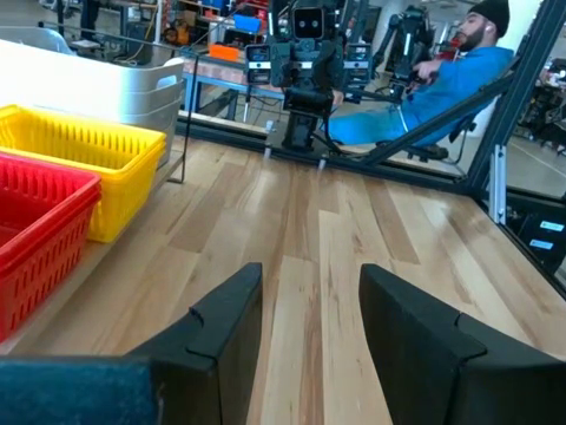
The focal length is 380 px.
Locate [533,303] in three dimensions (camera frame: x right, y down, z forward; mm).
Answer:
(301, 110, 452)

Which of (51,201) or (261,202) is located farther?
(261,202)

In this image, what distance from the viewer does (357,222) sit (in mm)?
560

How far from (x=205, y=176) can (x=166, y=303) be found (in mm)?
302

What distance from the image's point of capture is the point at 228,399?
2.50 inches

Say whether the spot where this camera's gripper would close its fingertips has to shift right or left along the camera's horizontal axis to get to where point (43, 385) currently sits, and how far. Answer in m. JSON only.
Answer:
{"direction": "left", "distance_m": 0.032}

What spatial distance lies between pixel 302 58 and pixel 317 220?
0.250m

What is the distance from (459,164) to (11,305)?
0.865m

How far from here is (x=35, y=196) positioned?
27.4 centimetres

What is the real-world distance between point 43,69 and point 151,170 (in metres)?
0.139

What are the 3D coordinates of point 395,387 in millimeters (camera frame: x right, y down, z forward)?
(24, 38, 81)

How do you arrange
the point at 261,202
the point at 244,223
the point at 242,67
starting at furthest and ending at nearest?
the point at 242,67 > the point at 261,202 > the point at 244,223

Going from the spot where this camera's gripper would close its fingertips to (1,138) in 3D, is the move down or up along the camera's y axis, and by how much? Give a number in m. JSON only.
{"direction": "up", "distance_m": 0.088}

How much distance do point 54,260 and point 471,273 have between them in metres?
0.465

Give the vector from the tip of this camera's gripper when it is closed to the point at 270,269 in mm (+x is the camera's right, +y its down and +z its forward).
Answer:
(-24, 42, 304)

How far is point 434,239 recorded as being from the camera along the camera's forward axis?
0.561 m

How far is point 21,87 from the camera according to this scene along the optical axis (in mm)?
370

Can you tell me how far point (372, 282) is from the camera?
0.093 meters

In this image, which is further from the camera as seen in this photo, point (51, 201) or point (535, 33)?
point (535, 33)

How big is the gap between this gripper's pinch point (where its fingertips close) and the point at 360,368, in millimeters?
235

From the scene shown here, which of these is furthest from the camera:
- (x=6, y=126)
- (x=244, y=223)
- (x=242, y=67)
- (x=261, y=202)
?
(x=242, y=67)

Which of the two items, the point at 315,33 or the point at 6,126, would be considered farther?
the point at 315,33

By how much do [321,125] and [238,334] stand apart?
2.329ft

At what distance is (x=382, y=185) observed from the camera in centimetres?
72.6

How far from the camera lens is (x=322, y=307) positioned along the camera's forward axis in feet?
1.222

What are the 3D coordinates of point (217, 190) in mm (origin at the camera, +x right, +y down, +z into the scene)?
(-96, -32, 563)

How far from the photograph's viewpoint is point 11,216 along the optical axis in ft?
0.934
